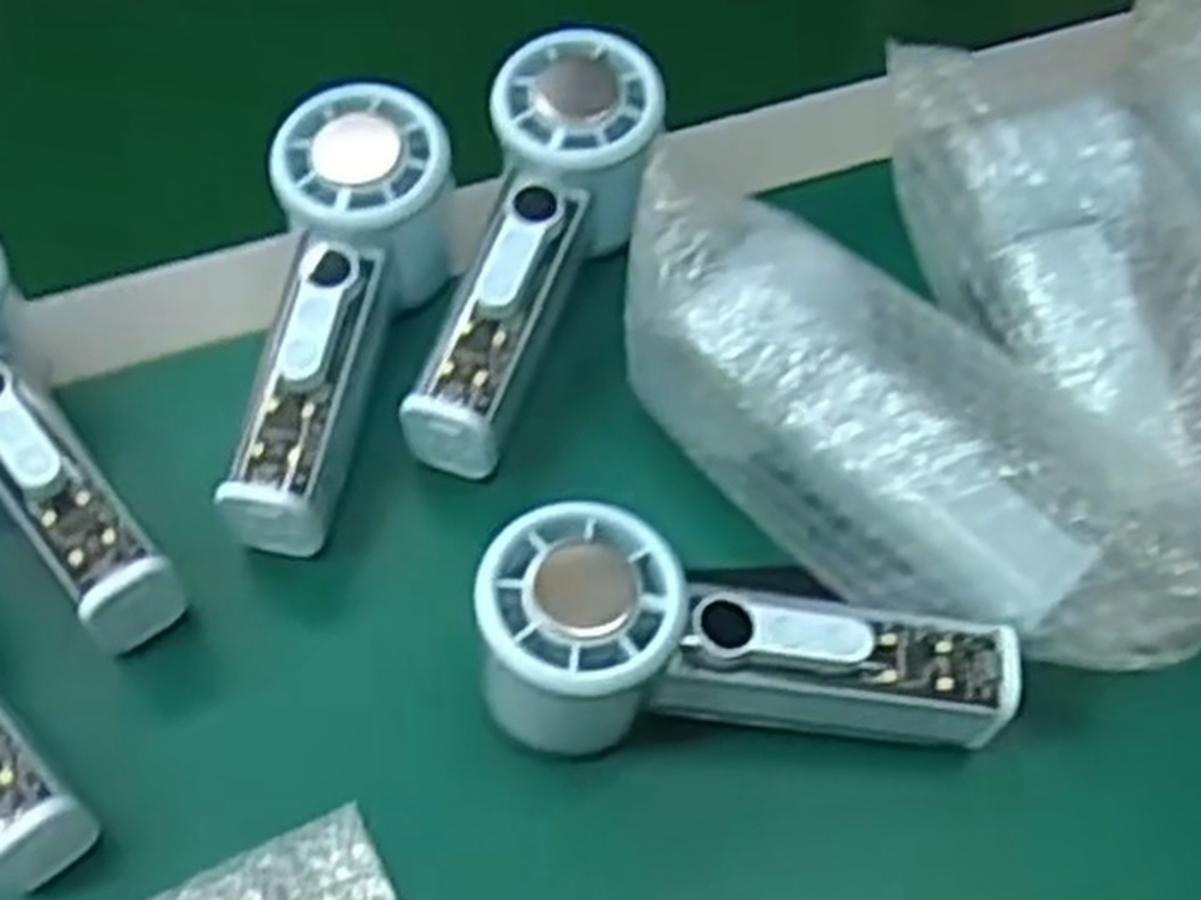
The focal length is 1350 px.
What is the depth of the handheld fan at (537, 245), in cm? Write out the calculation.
Opposite edges: (600, 28), (457, 476)
Physical span ≈ 16.2 cm
Span in the image = √((600 − 457)² + (476 − 28)²) = 470 px
Distance from the camera = focal length × physical span / span in the image = 1350 × 16.2 / 470 = 46.5 cm
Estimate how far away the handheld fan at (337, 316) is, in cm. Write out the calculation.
Opposite edges: (379, 82), (304, 559)
Physical span ≈ 16.1 cm
Span in the image = √((379 − 304)² + (559 − 82)²) = 483 px
Distance from the camera = focal length × physical span / span in the image = 1350 × 16.1 / 483 = 45.0 cm
